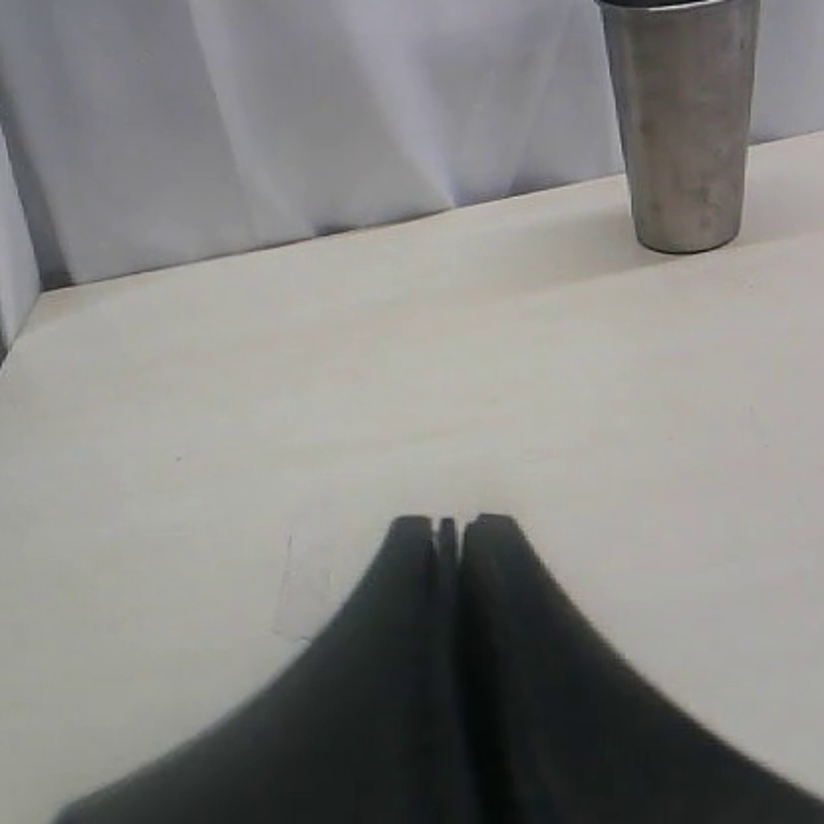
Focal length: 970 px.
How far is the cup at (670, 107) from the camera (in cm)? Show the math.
Real span: about 7.2 cm
Edges: (614, 107), (751, 107)
Span in pixels = 751 - 614 = 137 px
Depth = focal length * real span / span in pixels = 970 * 7.2 / 137 = 51.0 cm
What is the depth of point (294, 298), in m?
0.600
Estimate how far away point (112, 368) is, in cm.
56.6
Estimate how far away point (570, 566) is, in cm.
37.0
